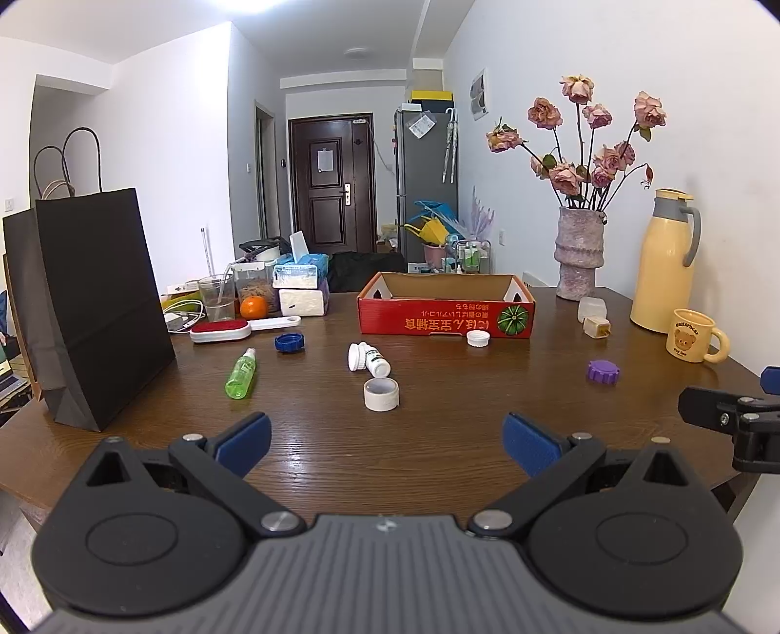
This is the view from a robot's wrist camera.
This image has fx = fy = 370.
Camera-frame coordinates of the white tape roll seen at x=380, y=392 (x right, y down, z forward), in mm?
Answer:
(-11, 92, 487)
